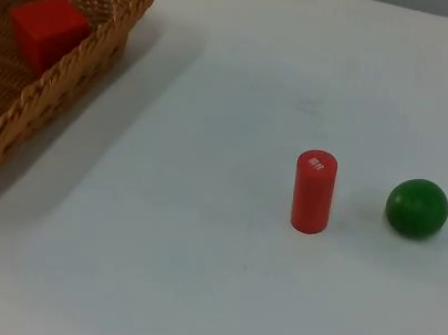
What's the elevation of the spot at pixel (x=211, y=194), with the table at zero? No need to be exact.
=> 0 inches.
